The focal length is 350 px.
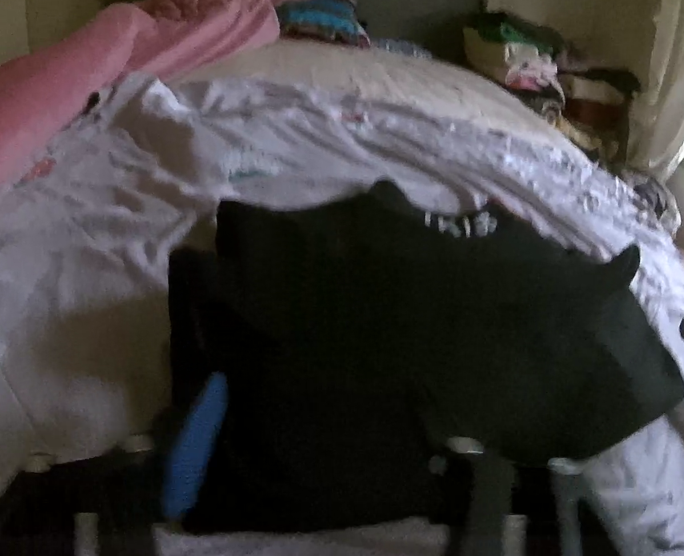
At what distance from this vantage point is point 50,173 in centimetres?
29.5

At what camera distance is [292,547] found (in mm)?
120

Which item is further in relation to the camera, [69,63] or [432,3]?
[432,3]

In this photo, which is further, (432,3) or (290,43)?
(432,3)

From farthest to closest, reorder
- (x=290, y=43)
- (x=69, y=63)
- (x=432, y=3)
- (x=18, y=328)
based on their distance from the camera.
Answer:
1. (x=432, y=3)
2. (x=290, y=43)
3. (x=69, y=63)
4. (x=18, y=328)

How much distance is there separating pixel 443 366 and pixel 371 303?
0.180 feet

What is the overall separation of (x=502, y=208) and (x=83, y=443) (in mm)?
399

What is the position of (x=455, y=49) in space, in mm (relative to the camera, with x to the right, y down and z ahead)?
(674, -1272, 1603)

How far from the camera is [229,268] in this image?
0.188 m

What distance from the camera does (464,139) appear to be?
53.6cm

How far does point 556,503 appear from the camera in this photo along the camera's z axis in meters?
0.051

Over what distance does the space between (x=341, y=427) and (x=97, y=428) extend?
12.4 cm

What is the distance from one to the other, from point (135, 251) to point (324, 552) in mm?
215

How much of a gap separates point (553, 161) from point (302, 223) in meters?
0.598

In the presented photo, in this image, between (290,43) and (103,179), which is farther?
(290,43)

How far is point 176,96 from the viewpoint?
0.480 meters

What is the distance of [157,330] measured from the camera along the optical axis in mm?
181

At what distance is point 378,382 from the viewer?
0.559ft

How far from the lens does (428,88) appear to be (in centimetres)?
89.6

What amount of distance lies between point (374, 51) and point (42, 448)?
63.19 inches

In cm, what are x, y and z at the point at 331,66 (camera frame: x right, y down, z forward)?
(-1.3, -60.9, 88.8)

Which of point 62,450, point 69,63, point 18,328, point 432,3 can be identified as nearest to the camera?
point 62,450

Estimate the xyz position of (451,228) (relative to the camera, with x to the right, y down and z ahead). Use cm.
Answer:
(9.7, -4.3, 30.0)
